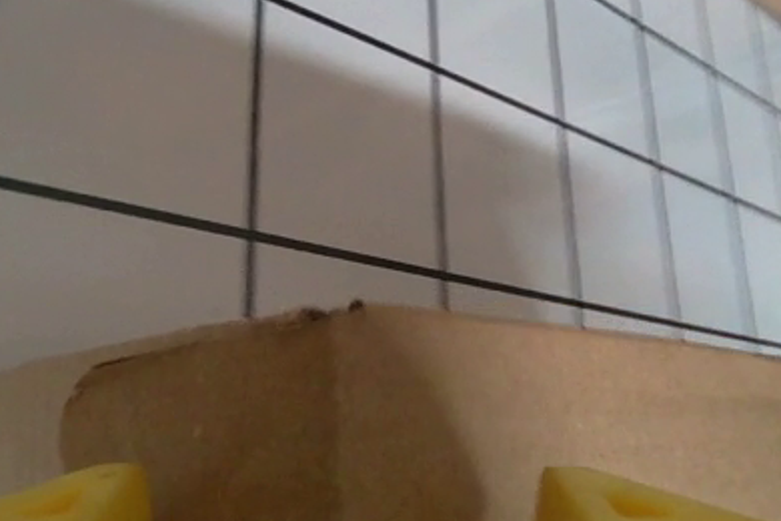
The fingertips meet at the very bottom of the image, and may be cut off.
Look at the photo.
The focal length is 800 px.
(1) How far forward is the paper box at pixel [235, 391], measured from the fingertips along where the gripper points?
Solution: 6 mm
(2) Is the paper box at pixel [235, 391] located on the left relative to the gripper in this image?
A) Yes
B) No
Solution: A
